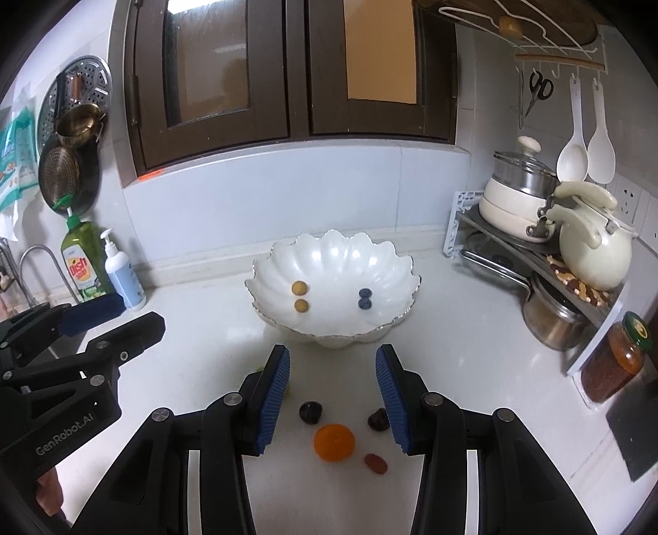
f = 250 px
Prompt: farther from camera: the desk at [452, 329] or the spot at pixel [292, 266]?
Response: the spot at pixel [292, 266]

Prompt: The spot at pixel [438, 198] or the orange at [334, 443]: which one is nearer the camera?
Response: the orange at [334, 443]

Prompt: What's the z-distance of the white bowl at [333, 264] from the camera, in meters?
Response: about 0.518 m

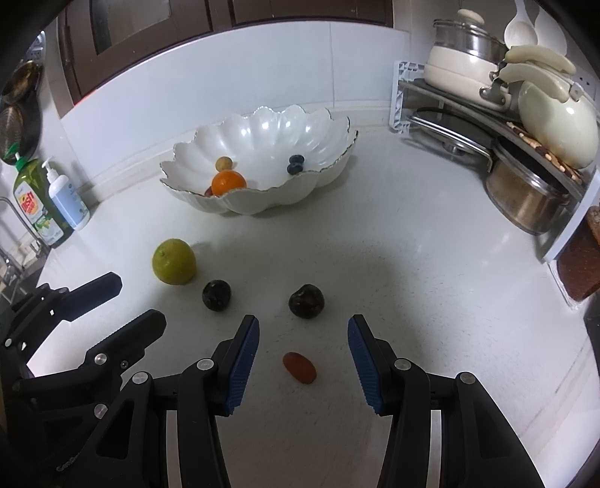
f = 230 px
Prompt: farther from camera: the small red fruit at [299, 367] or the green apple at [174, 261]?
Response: the green apple

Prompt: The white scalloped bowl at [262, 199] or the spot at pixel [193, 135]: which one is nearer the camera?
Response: the white scalloped bowl at [262, 199]

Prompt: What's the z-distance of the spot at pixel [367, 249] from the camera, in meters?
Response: about 0.238 m

